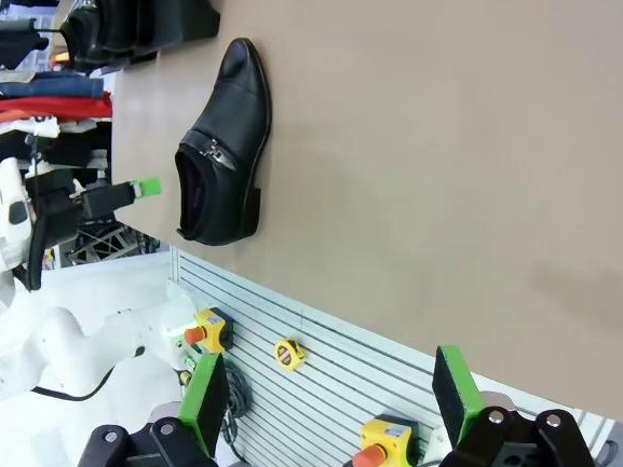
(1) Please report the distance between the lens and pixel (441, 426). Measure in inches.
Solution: 20.1 inches
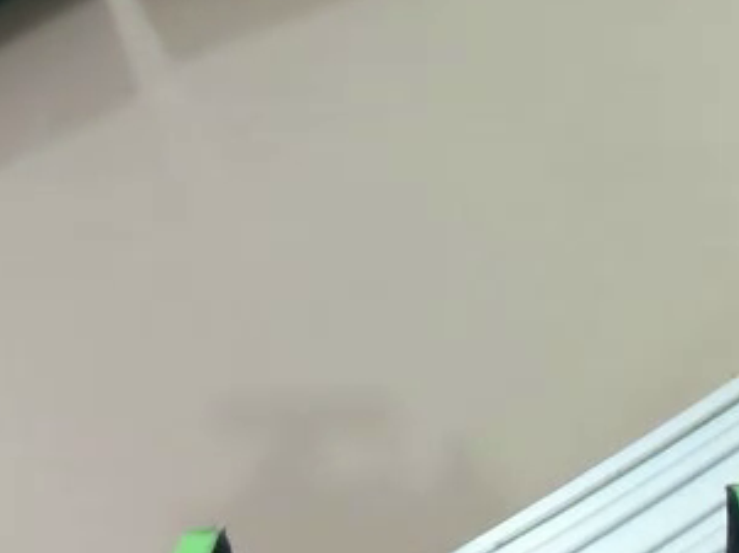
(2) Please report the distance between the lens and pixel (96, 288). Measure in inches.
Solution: 18.3 inches
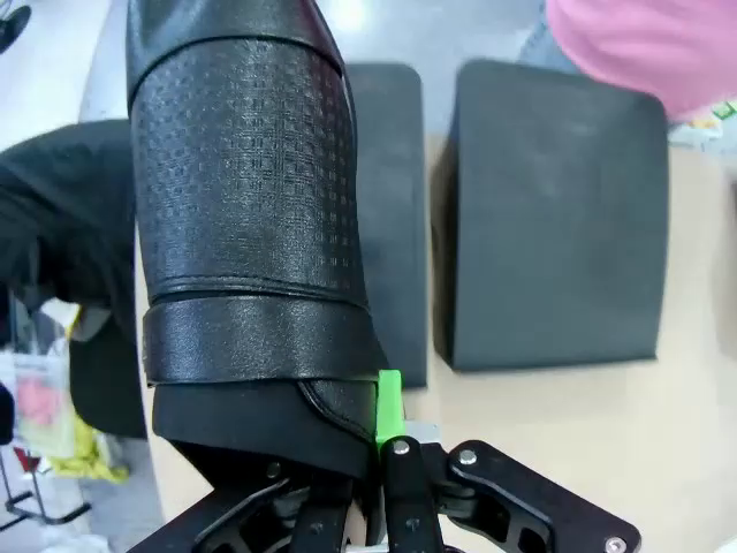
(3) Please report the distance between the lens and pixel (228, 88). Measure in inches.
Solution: 3.8 inches
